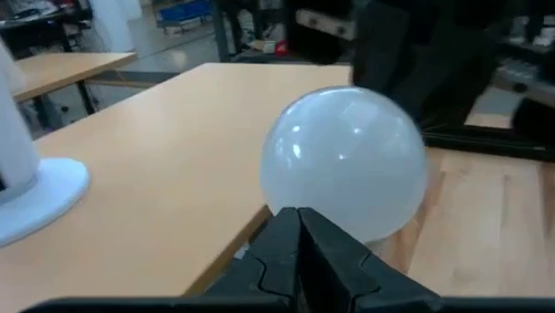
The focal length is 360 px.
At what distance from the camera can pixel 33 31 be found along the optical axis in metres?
2.10

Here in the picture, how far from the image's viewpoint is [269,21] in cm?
306.3

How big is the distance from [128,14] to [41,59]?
367.1 cm

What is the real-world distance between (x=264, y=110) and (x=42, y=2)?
2004 millimetres

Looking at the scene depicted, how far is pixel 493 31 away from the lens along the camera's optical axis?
171 mm

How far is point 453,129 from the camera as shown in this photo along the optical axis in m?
0.67

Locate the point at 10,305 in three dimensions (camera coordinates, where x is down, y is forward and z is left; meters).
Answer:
(0.184, 0.424, 0.330)

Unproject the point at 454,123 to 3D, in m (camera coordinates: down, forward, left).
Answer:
(-0.018, 0.198, -0.096)

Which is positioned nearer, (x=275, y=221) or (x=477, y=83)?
(x=275, y=221)

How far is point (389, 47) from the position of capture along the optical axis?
18.5cm

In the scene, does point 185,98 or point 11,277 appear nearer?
point 11,277

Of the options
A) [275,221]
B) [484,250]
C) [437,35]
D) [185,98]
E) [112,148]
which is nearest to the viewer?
[275,221]

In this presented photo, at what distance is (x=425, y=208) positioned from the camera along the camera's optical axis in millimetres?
513

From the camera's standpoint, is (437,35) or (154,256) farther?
(154,256)

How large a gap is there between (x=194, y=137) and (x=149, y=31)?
494.9 centimetres

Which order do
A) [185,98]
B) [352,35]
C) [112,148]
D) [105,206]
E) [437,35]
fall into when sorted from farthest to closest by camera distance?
[185,98] > [112,148] > [105,206] > [352,35] > [437,35]

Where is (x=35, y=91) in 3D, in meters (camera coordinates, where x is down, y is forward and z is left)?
(-0.230, 1.226, 0.853)

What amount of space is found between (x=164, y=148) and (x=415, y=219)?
52.0cm

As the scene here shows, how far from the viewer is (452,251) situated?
1.432ft

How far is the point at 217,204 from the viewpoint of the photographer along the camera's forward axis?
0.57m

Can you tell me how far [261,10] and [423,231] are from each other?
112.94 inches

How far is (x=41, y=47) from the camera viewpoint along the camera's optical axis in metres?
2.17

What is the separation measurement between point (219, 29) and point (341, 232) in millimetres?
2957
